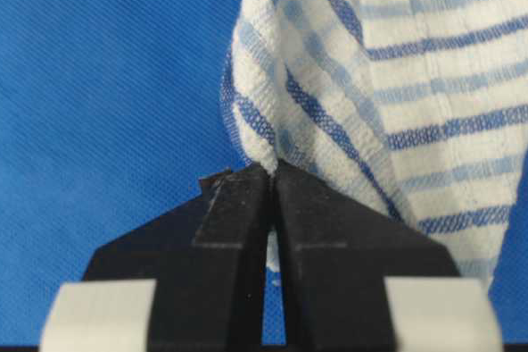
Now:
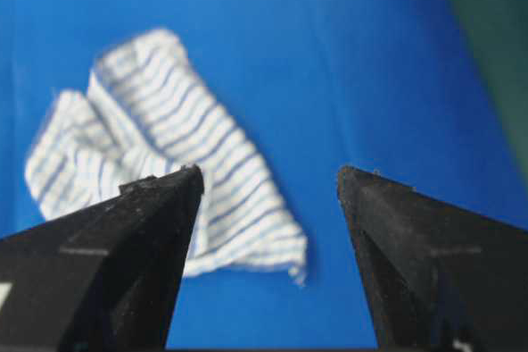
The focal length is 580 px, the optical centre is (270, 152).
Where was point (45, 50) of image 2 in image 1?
out of view
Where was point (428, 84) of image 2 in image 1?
out of view
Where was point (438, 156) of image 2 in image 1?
out of view
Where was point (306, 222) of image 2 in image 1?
out of view
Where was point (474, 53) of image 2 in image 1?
out of view
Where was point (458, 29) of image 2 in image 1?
out of view
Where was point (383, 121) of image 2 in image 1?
out of view
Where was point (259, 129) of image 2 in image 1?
out of view
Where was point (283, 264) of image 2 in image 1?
out of view
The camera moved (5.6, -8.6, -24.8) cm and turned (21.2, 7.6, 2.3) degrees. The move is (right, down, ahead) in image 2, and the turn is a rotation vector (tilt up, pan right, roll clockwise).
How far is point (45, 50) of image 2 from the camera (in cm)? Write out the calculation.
In image 1: out of view, so can't triangulate
Estimated depth ~ 45.9 cm
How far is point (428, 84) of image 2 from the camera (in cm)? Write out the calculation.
In image 1: out of view, so can't triangulate
Estimated depth ~ 49.8 cm
